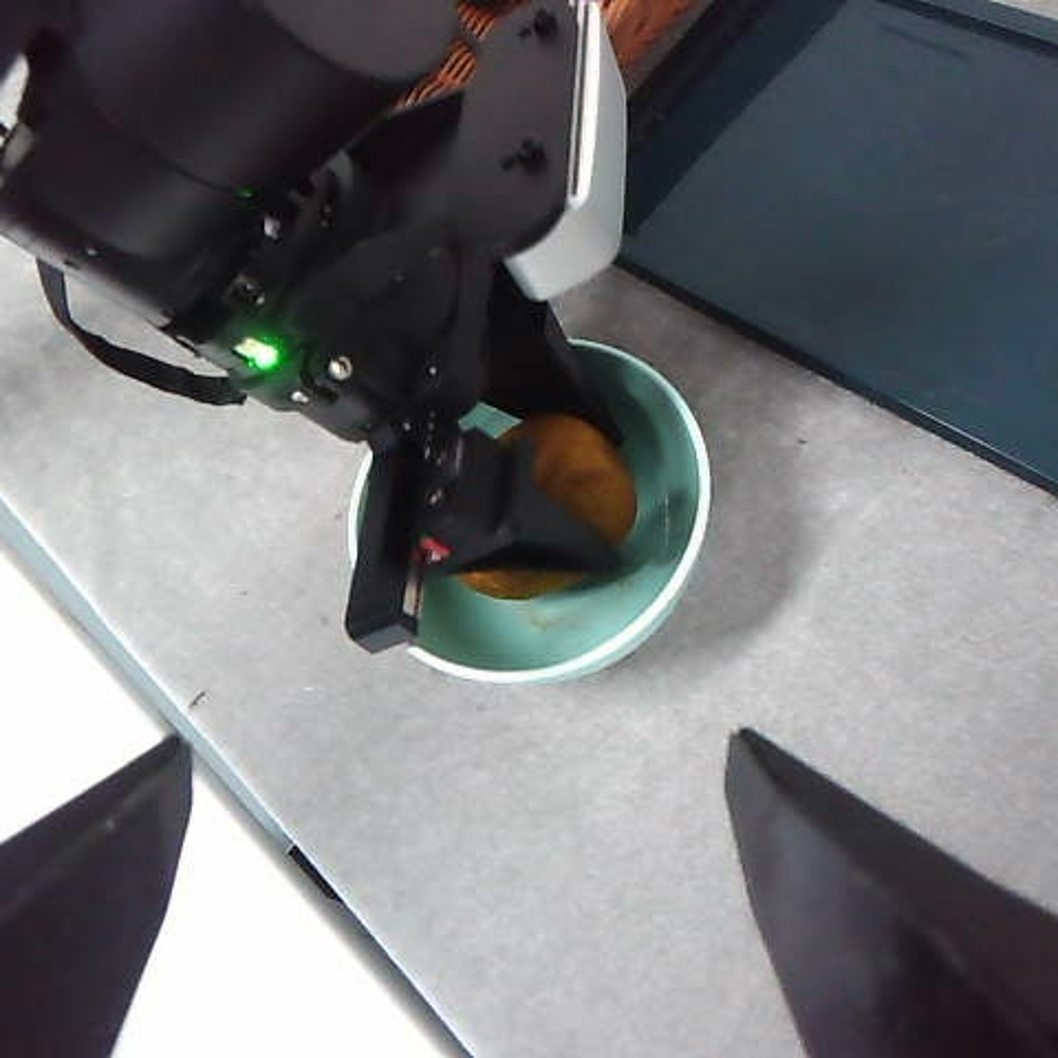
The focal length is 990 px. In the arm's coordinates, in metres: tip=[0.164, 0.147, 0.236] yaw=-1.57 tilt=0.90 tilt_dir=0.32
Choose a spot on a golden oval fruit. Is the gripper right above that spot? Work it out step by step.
Golden oval fruit: pixel (578, 492)
Going straight down, the gripper lands at: (713, 926)
Error right in the image ≈ -0.019 m
Error up in the image ≈ 0.119 m
Image right, in the arm's axes = (cos(yaw), sin(yaw)) = (cos(-1.57), sin(-1.57)) = (0.001, -1.000)
Image up, in the arm's axes = (-sin(yaw), cos(yaw)) = (1.000, 0.001)
Move = error right × image right + error up × image up = -0.019 × (0.001, -1.000) + 0.119 × (1.000, 0.001) = (0.119, 0.019) m
Target = tip + move = (0.164, 0.147) + (0.119, 0.019) = (0.283, 0.166) m
Length of the move = √(0.119² + 0.019²) = 0.121 m
Lined up (within 0.02 m)? 0.121 ≥ 0.02, so no
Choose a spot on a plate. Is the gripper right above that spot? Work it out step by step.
Plate: pixel (926, 199)
Going straight down, the gripper lands at: (713, 926)
Error right in the image ≈ 0.104 m
Error up in the image ≈ 0.247 m
Image right, in the arm's axes = (cos(yaw), sin(yaw)) = (cos(-1.57), sin(-1.57)) = (0.001, -1.000)
Image up, in the arm's axes = (-sin(yaw), cos(yaw)) = (1.000, 0.001)
Move = error right × image right + error up × image up = 0.104 × (0.001, -1.000) + 0.247 × (1.000, 0.001) = (0.247, -0.104) m
Target = tip + move = (0.164, 0.147) + (0.247, -0.104) = (0.411, 0.043) m
Length of the move = √(0.247² + (-0.104)²) = 0.268 m
Lined up (within 0.02 m)? 0.268 ≥ 0.02, so no
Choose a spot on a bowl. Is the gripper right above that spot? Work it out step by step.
Bowl: pixel (682, 472)
Going straight down, the gripper lands at: (713, 926)
Error right in the image ≈ 0.011 m, after correcting for the viewing angle (in raw pixels, the point is left of the landing spot)
Error up in the image ≈ 0.130 m
Image right, in the arm's axes = (cos(yaw), sin(yaw)) = (cos(-1.57), sin(-1.57)) = (0.001, -1.000)
Image up, in the arm's axes = (-sin(yaw), cos(yaw)) = (1.000, 0.001)
Move = error right × image right + error up × image up = 0.011 × (0.001, -1.000) + 0.130 × (1.000, 0.001) = (0.130, -0.011) m
Target = tip + move = (0.164, 0.147) + (0.130, -0.011) = (0.294, 0.136) m
Length of the move = √(0.130² + (-0.011)²) = 0.130 m
Lined up (within 0.02 m)? 0.130 ≥ 0.02, so no
